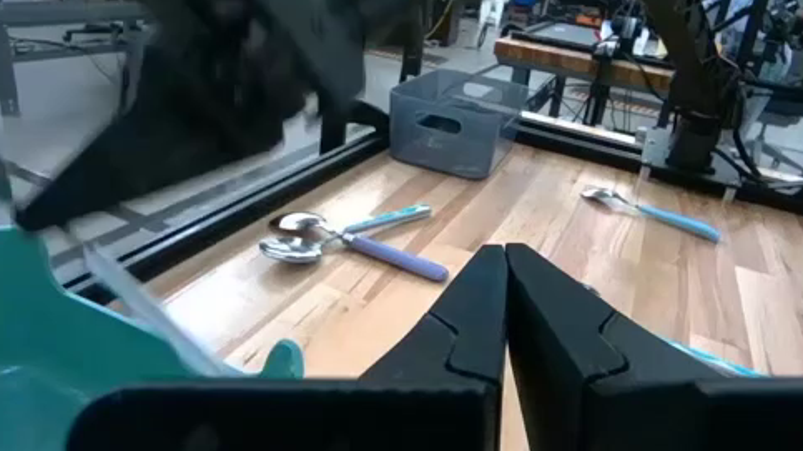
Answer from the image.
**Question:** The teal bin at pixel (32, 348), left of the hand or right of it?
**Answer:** left

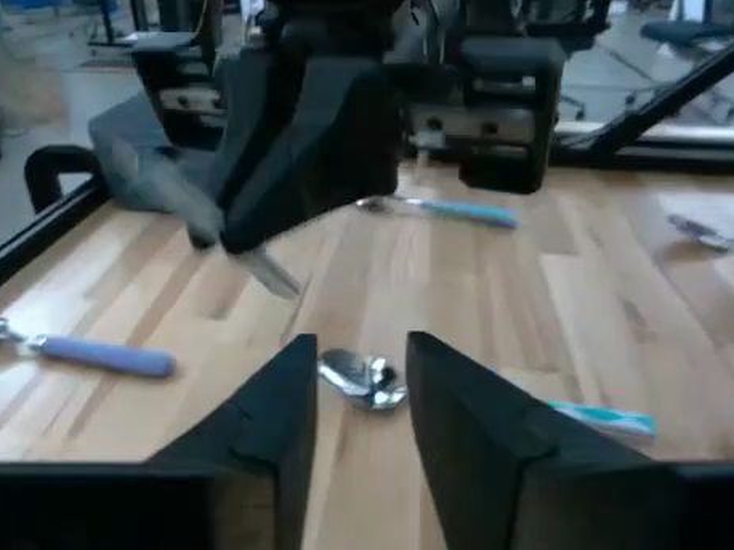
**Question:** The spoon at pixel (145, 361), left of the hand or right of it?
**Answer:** left

